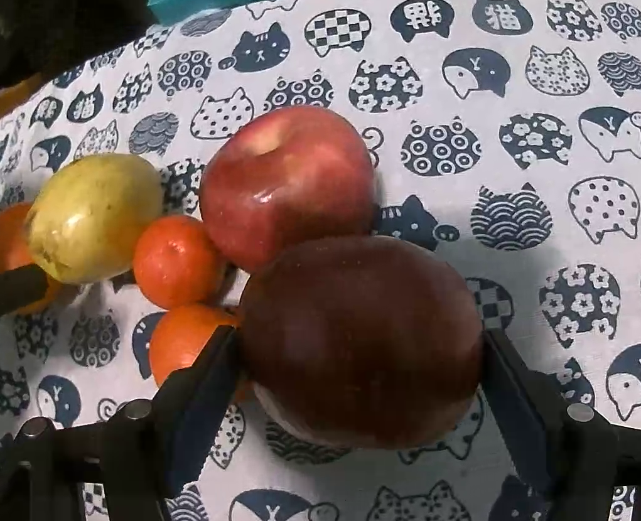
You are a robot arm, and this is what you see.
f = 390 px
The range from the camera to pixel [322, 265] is 3.7 in.
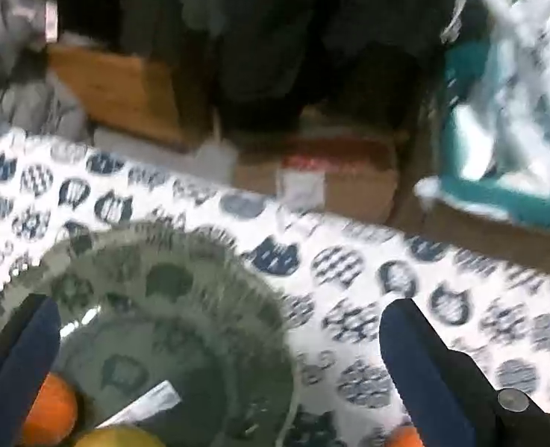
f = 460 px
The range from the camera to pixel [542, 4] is 18.1 in.
